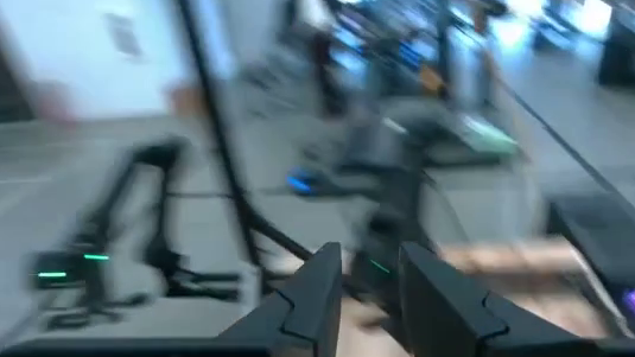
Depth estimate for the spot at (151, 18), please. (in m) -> The camera is 4.797 m from the spot at (151, 18).
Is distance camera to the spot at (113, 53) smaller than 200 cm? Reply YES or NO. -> NO
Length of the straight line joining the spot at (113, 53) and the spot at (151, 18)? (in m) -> Close to 0.642 m.
